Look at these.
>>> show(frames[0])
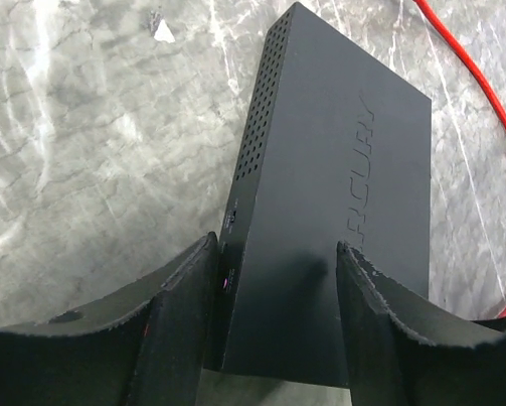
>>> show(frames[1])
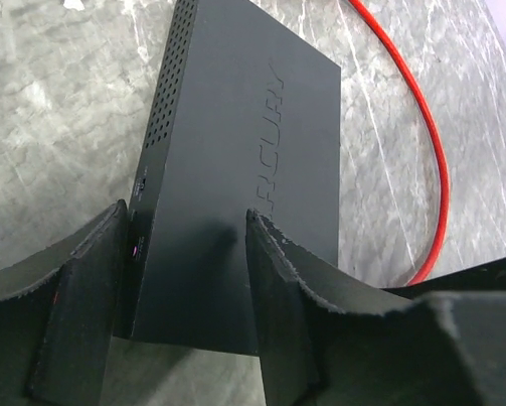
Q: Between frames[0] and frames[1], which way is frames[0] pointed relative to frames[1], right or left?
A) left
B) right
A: A
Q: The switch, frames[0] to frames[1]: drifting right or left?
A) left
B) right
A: A
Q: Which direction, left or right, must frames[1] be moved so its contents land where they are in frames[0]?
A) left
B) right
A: B
